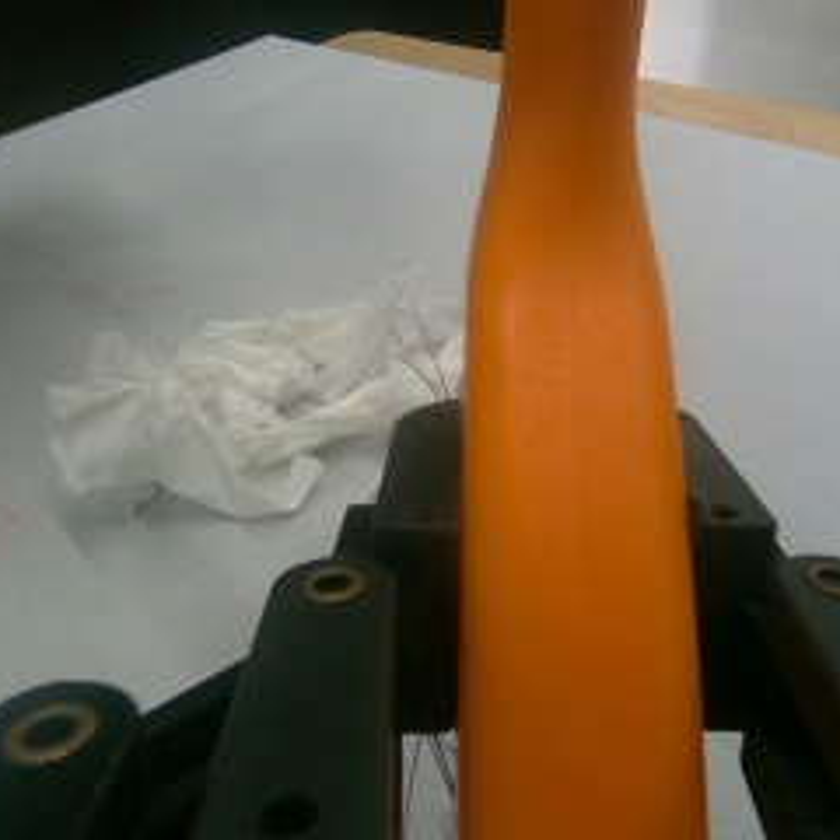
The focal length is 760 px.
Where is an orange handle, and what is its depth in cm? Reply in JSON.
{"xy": [579, 705], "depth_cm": 6.8}
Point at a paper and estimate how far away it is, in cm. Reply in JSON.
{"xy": [201, 425], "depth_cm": 23.5}
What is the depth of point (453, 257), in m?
0.351
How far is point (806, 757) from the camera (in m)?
0.067
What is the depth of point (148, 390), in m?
0.242
